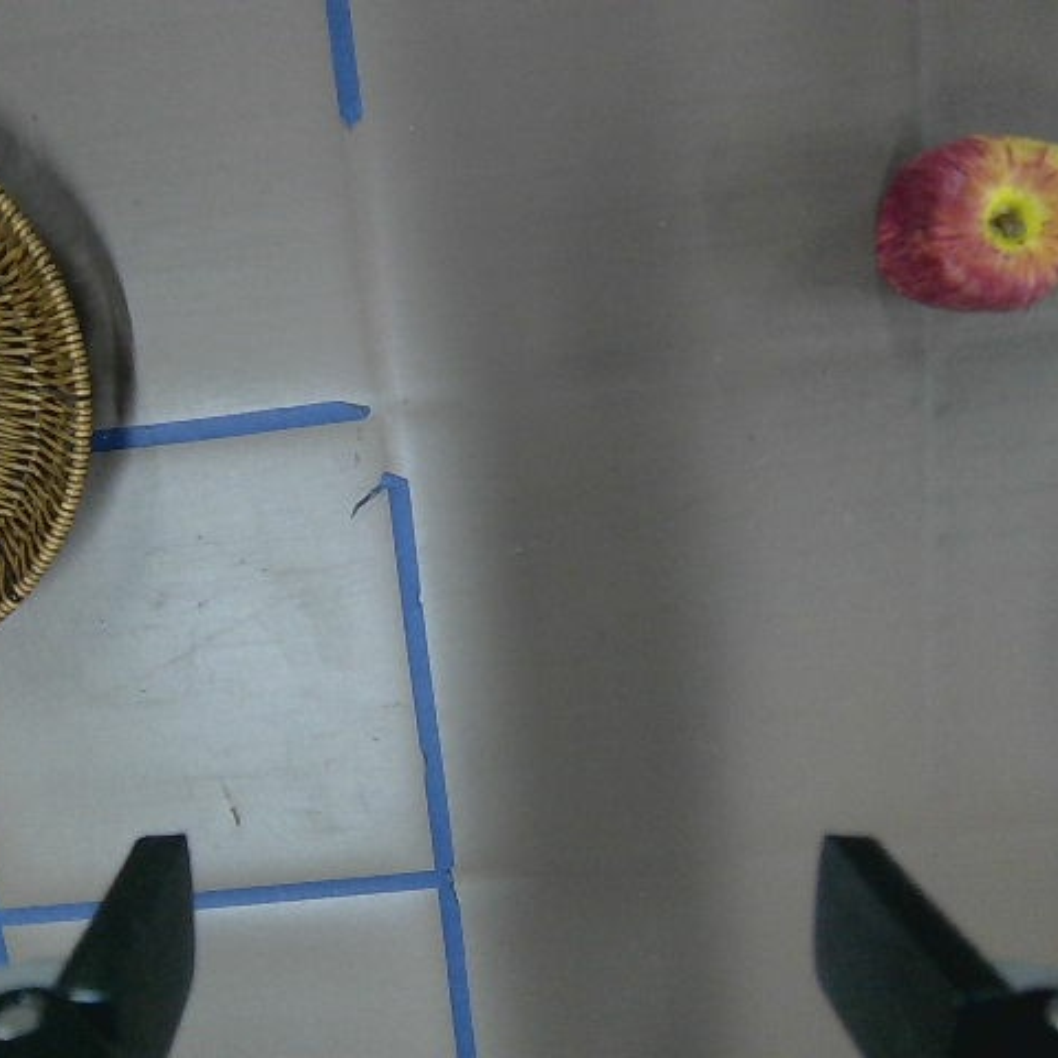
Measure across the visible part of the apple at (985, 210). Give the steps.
Real size ≈ 6.4 cm
Edge pixels: (985, 135), (985, 309)
Size in pixels = 309 - 135 = 174 px
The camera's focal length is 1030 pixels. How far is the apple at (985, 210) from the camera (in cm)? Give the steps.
Depth = focal length · real size / size in pixels = 1030 · 6.4 / 174 = 37.9 cm
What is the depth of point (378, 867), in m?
0.52
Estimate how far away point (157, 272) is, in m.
0.45
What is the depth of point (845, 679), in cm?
48.6
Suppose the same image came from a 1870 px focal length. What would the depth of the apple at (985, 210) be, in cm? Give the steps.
Depth = focal length · real size / size in pixels = 1870 · 6.4 / 174 = 68.8 cm
